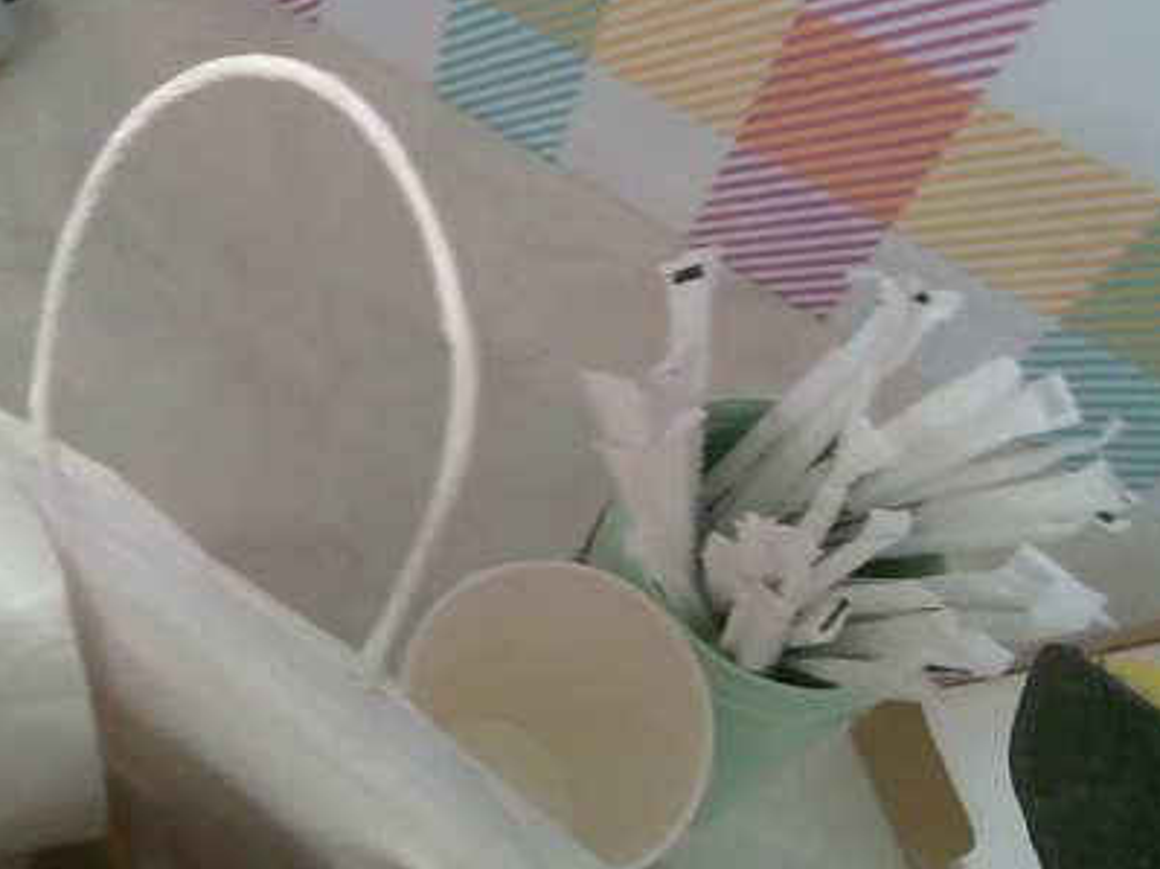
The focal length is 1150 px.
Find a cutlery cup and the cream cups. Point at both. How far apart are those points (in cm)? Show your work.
Cutlery cup: at (806, 582), depth: about 29.6 cm
Cream cups: at (559, 713), depth: about 34.0 cm
Gap across the image: about 7.8 cm
Depth gap = 34.0 - 29.6 = 4.4 cm
Total distance = sqrt(gap across the image^2 + depth gap^2) = sqrt(7.8^2 + 4.4^2) = 9.0 cm
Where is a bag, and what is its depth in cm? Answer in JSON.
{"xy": [196, 698], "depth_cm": 27.4}
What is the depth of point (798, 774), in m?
0.469
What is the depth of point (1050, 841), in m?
0.089
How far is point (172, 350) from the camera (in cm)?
54.9
